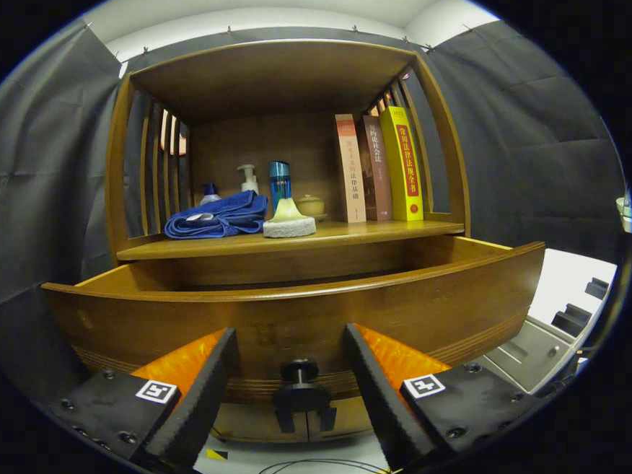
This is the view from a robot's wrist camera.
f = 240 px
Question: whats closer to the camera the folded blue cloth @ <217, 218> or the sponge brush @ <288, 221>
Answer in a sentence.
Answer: Depth-wise, of the folded blue cloth @ <217, 218> and the sponge brush @ <288, 221>, the nearer is the sponge brush.

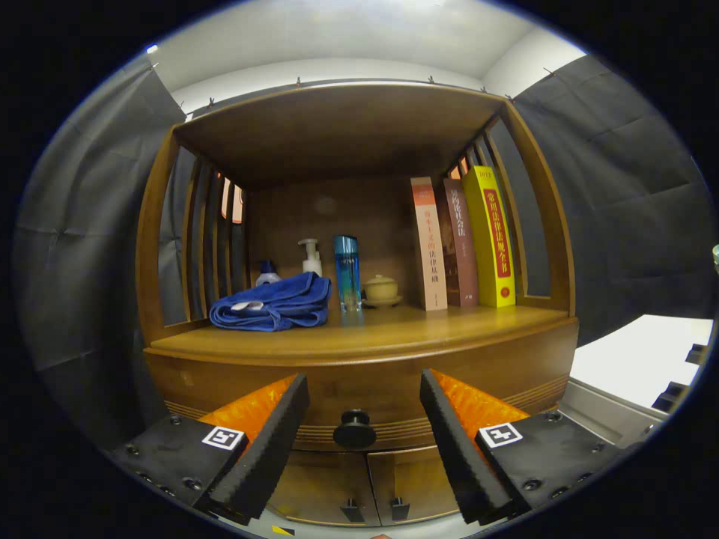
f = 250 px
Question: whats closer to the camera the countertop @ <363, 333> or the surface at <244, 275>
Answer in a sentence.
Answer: Depth-wise, of the countertop @ <363, 333> and the surface at <244, 275>, the nearer is the countertop @ <363, 333>.

